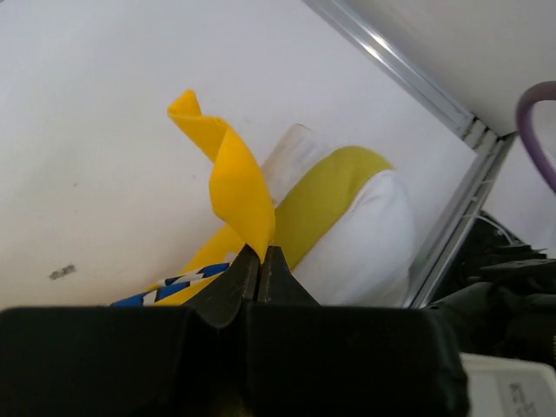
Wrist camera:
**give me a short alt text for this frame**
A black gripper holds yellow fabric over a white surface with metal rails along its edges.

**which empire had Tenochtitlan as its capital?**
Tenochtitlan was the capital of the Aztec Empire.

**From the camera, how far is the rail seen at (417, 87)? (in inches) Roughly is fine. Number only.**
24

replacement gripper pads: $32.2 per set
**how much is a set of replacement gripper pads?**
$32.2

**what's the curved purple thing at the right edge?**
looks like a cable or tube

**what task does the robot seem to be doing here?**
picking up or sorting cloth

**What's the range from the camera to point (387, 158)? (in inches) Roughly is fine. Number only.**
22

